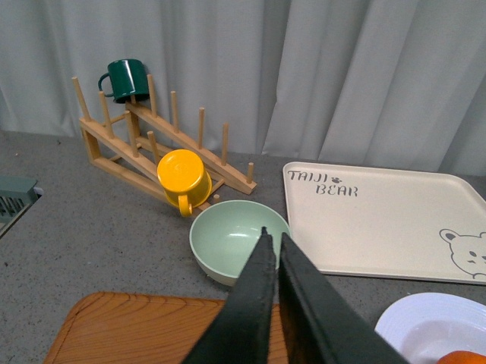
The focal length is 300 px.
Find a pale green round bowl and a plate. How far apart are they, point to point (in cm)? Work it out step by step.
Pale green round bowl: pixel (225, 233), depth ~ 45.0 cm
Plate: pixel (426, 326), depth ~ 35.4 cm
Gap across the image ~ 26.1 cm
Depth gap = 45.0 - 35.4 = 9.6 cm
Total distance = sqrt(gap across the image**2 + depth gap**2) = sqrt(26.1**2 + 9.6**2) = 27.8 cm
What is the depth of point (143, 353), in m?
0.318
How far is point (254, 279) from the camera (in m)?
0.076
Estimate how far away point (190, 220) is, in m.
0.500
